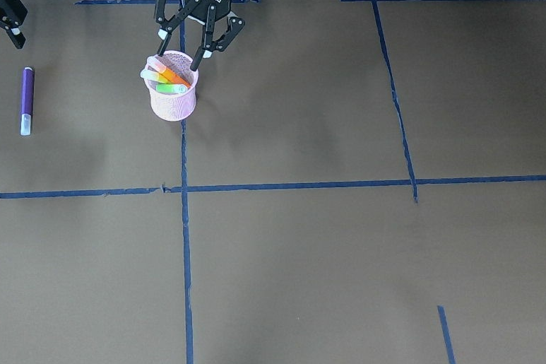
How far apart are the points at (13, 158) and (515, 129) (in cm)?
91.7
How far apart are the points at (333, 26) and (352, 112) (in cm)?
19.3
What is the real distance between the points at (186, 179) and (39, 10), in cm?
46.0
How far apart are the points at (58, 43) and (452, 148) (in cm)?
76.6
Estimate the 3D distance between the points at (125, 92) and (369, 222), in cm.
49.0
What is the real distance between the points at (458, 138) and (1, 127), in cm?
82.8
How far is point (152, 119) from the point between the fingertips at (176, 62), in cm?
17.0
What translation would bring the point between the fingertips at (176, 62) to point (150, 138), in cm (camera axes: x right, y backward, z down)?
-5.8, -12.8, 11.7
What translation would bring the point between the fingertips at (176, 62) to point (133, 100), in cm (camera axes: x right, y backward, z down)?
-9.3, -15.3, 4.9
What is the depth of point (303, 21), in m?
0.990
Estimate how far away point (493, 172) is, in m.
0.877
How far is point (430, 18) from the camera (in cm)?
100.7
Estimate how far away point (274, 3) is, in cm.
100.6
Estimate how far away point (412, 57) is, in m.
0.967
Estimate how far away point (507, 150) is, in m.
0.891
